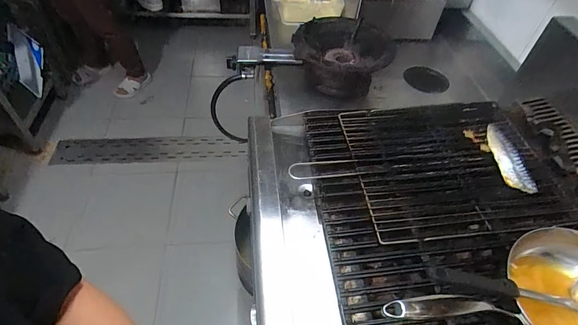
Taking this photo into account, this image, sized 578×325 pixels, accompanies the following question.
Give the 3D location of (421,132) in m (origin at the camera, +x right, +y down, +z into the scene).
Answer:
(0.291, -0.066, 0.755)

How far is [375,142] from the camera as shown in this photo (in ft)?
2.415

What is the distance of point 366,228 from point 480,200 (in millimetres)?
216

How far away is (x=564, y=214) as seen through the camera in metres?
0.621

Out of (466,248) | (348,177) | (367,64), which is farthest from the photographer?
(367,64)

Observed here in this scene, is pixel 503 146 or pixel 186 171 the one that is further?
pixel 186 171

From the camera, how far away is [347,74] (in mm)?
1060

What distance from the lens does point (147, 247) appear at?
60.05 inches

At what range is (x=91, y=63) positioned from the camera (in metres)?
2.037

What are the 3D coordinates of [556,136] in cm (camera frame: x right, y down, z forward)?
(59.1, -5.7, 75.7)

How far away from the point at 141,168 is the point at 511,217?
1.563m

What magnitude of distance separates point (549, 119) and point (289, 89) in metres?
0.723

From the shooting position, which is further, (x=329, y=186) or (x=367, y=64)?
(x=367, y=64)

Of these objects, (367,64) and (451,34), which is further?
(451,34)

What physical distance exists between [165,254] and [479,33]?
1.520 meters

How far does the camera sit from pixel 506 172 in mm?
657

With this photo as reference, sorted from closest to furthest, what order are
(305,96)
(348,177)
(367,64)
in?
(348,177)
(367,64)
(305,96)

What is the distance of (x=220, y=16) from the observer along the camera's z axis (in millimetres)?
2452

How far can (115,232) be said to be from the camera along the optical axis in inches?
61.41

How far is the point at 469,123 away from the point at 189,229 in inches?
47.98

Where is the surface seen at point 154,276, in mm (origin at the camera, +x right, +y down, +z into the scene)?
(-570, 485, 1482)

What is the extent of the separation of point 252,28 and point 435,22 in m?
1.399

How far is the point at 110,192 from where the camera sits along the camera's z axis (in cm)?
164.0
